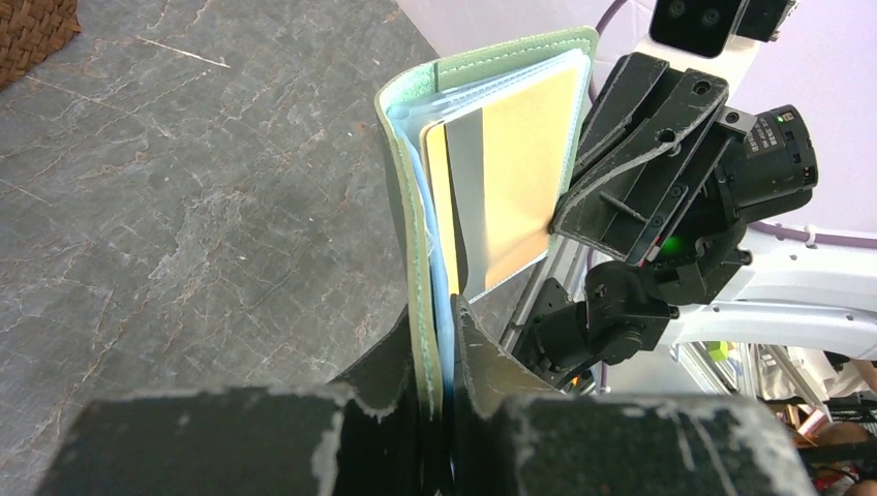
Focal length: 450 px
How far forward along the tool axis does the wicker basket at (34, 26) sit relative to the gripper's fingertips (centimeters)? Approx. 19.2 cm.
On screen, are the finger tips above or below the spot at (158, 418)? In the picture, the finger tips are above the spot at (158, 418).
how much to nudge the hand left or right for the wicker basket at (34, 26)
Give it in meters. From here, 0.242 m to the left.
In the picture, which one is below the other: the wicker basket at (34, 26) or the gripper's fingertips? In the picture, the gripper's fingertips are below the wicker basket at (34, 26).
